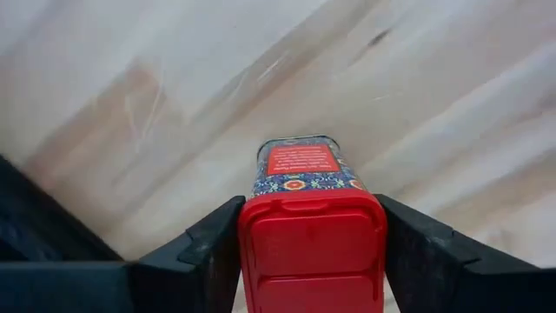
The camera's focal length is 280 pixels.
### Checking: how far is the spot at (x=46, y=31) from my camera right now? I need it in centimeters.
Around 15.2 centimeters

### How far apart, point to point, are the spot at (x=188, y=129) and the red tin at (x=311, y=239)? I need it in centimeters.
Around 11.8 centimeters

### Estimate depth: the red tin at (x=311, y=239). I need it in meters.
Around 0.080 meters

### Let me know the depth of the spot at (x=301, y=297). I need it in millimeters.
Around 85 millimeters

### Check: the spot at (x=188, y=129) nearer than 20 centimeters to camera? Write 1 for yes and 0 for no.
1

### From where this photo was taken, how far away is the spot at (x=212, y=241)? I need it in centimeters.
Around 6.9 centimeters

